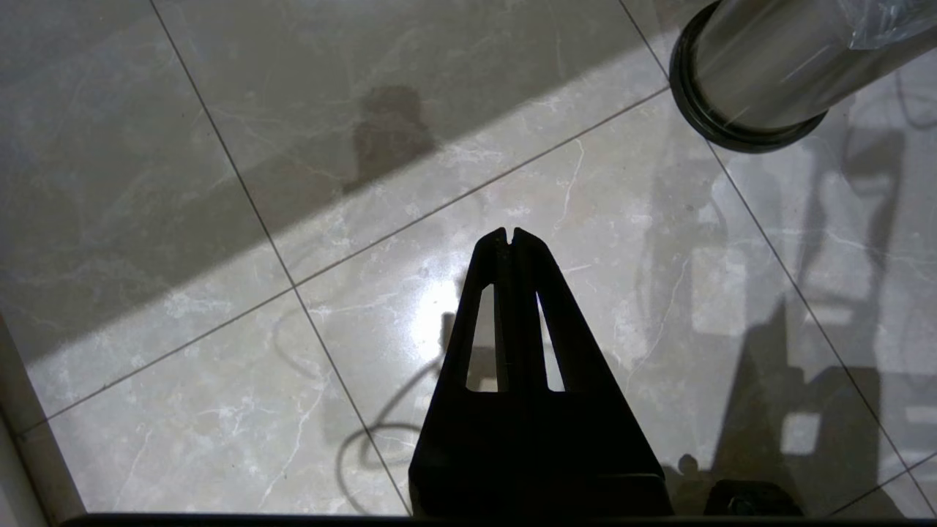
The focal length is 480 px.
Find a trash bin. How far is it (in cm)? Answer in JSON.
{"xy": [776, 57], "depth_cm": 49.3}
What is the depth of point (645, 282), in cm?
63.1
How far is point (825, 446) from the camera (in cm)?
60.7
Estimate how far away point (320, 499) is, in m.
0.60
